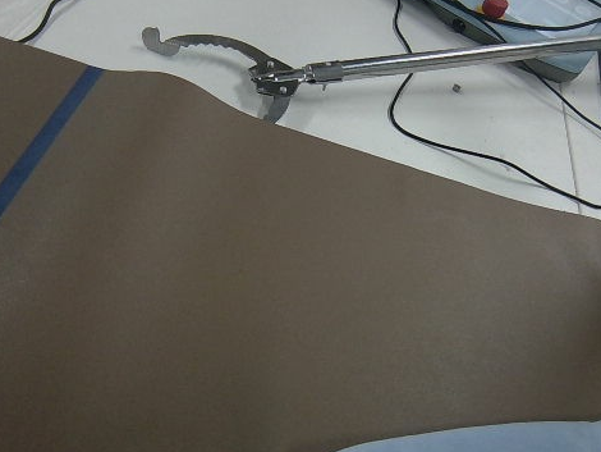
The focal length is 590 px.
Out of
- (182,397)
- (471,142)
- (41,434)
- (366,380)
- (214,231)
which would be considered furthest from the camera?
(471,142)

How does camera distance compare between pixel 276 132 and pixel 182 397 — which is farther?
pixel 276 132

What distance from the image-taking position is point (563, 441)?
0.915ft

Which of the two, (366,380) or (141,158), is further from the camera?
(141,158)

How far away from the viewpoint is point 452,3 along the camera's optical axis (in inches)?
28.09

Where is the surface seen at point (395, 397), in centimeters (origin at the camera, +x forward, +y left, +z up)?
(27.6, -4.5, -8.1)

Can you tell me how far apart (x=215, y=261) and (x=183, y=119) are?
0.10 m

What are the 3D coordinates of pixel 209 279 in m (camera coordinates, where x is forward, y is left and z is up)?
(0.295, 0.045, -0.027)

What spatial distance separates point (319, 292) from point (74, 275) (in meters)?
0.12

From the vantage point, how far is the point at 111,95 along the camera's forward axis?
36.2cm

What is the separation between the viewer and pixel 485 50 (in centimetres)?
61.4

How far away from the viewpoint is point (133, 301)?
279mm

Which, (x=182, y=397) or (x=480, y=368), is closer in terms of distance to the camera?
(x=182, y=397)

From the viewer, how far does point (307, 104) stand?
1.880 feet

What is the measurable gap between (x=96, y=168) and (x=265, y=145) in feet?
0.32

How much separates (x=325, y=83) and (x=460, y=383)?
1.157 ft

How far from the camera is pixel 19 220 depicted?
29.4 cm

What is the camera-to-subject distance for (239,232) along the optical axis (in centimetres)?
31.8

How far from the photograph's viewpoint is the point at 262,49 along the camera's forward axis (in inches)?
24.04

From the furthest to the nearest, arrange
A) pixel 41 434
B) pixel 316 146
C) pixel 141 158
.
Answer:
pixel 316 146 → pixel 141 158 → pixel 41 434

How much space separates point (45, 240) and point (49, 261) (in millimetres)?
13

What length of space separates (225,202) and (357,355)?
0.11 meters

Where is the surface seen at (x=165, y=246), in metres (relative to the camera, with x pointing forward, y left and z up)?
(0.302, 0.067, -0.010)
